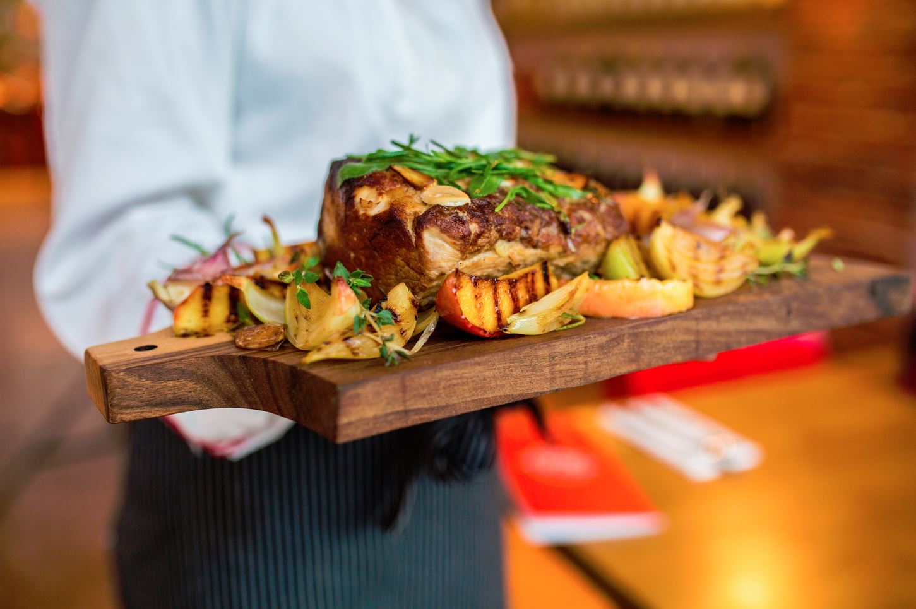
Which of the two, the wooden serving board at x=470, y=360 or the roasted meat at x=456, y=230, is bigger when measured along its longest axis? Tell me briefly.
That's the wooden serving board.

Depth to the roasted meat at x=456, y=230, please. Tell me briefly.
The depth is 72.8cm.

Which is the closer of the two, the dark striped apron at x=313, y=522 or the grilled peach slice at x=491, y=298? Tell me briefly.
That would be the grilled peach slice.

